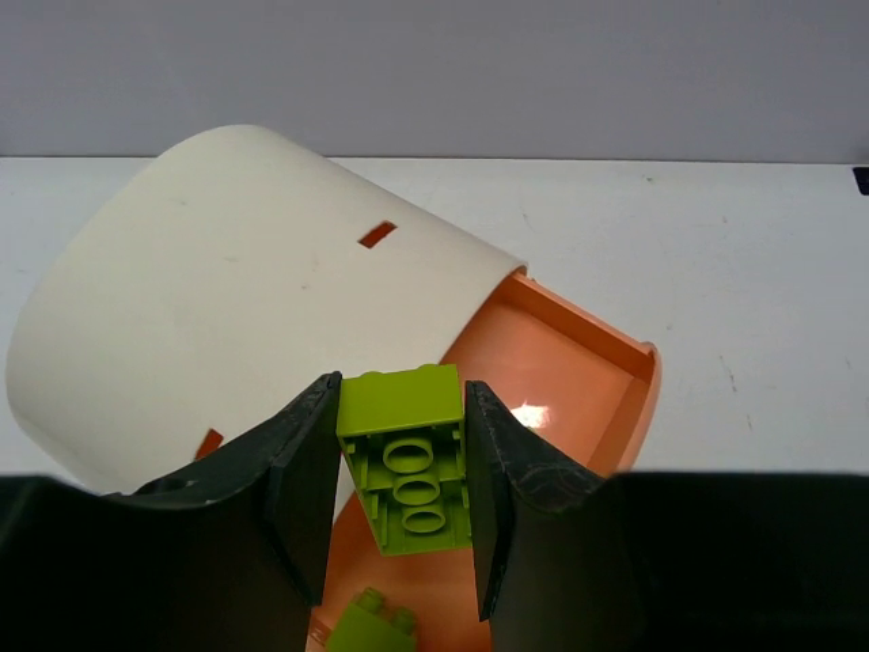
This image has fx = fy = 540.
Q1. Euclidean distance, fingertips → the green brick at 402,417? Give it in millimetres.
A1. 18 mm

